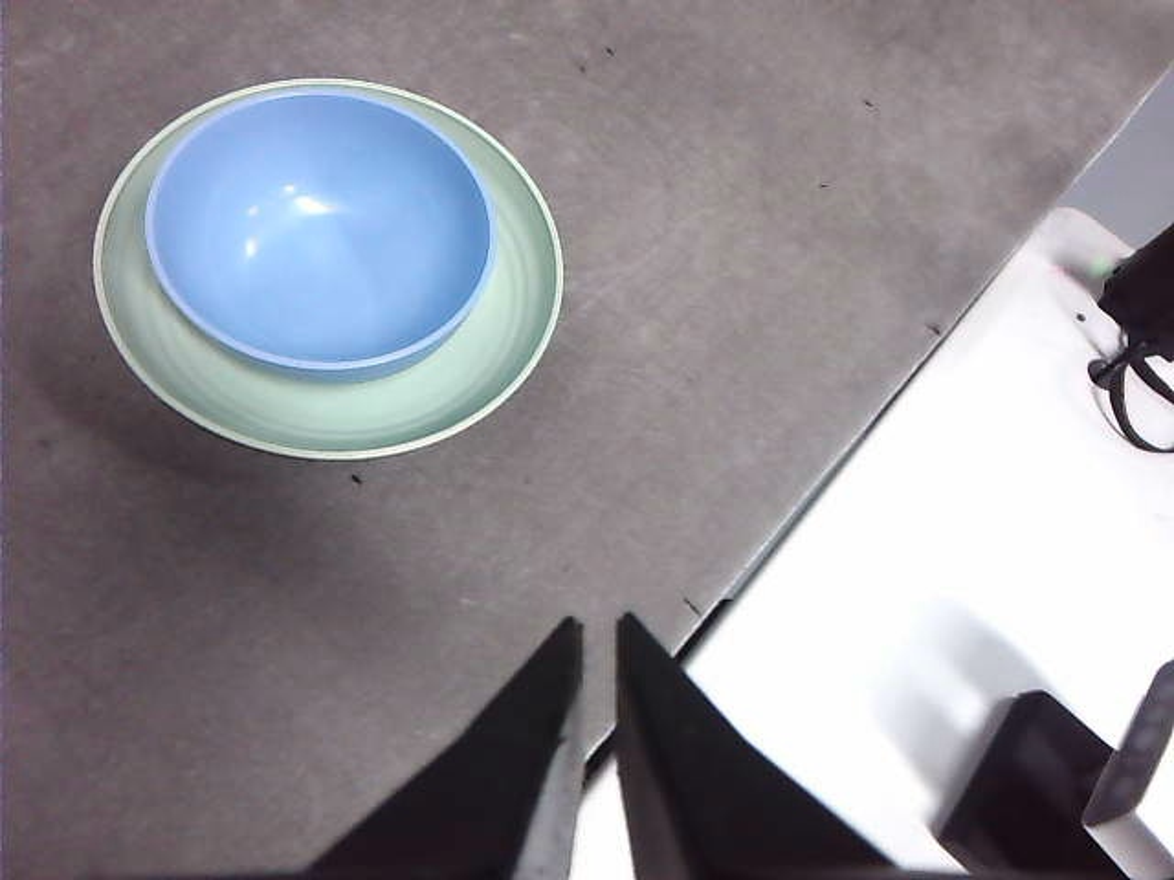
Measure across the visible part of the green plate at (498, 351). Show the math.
Real span ≈ 19.8 cm
Edges: (94, 270), (562, 270)
Span in pixels = 562 − 94 = 468 px
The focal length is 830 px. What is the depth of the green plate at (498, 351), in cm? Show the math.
Depth = focal length × real span / span in pixels = 830 × 19.8 / 468 = 35.1 cm
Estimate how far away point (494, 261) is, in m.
0.406
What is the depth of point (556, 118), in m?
0.466
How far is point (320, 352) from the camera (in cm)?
37.7
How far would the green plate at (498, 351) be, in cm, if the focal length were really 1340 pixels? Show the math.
Depth = focal length × real span / span in pixels = 1340 × 19.8 / 468 = 56.7 cm
